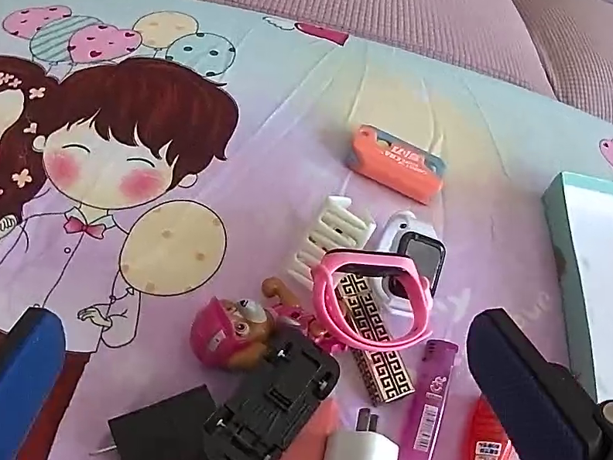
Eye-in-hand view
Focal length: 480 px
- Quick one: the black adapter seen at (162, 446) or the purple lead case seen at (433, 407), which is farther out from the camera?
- It's the purple lead case.
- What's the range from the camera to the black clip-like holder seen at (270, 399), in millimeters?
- Maybe 189 millimeters.
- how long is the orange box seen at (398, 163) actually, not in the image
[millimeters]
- I'd say 69 millimeters.
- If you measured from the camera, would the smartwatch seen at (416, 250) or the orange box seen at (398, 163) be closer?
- The smartwatch is closest.
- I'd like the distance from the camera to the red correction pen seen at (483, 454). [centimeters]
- 20.0 centimeters.
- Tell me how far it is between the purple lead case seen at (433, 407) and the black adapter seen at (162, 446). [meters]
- Close to 0.142 meters.
